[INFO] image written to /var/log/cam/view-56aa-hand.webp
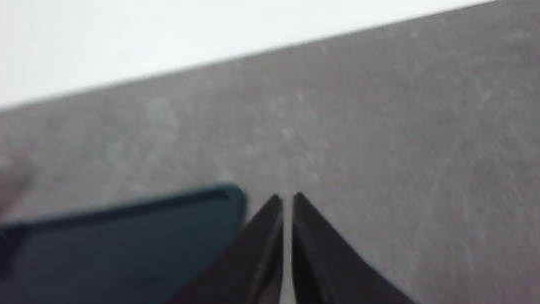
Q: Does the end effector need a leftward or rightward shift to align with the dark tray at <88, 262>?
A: left
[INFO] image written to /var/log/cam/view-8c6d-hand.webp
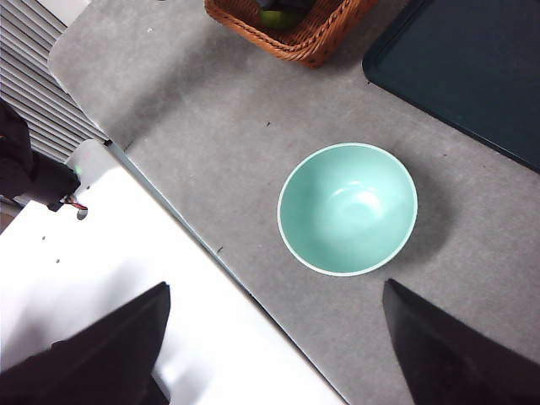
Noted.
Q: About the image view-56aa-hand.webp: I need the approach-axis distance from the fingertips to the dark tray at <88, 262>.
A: 19.8 cm
